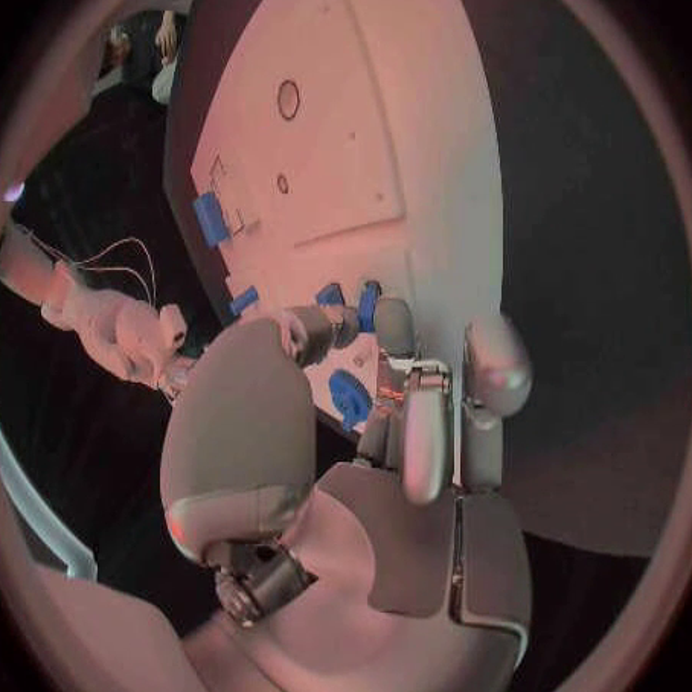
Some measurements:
Find the depth of point (462,136). Report lengths in m. 0.066
How far back from the lens is point (241,131), in m? 0.135
I want to know how far point (241,131) is from point (462,136). Report lengths in m. 0.180
Depth-wise, point (258,261) or point (333,177): which comes first? point (333,177)
Can you tell how far point (368,400) is from the camera, in m? 0.225
